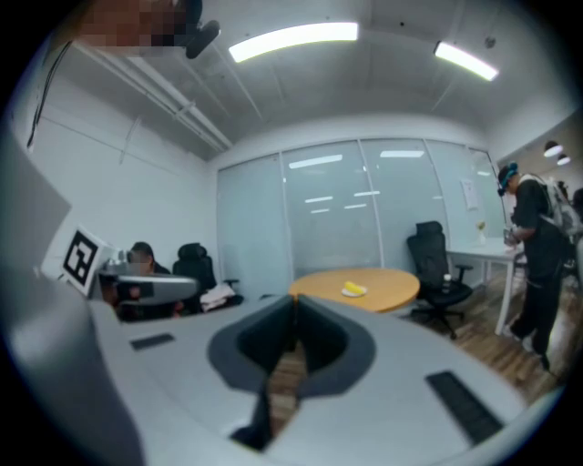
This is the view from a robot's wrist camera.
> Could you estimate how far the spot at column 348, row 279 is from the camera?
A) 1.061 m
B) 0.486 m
A) 1.061 m
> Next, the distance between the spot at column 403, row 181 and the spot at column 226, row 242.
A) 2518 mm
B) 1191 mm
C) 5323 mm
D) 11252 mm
A) 2518 mm
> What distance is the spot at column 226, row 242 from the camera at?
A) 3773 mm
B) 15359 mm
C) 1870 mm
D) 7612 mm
C) 1870 mm
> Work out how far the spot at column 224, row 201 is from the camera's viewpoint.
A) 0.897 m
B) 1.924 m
B) 1.924 m
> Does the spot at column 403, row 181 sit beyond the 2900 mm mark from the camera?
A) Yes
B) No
B) No
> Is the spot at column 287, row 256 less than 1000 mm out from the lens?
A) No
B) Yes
A) No
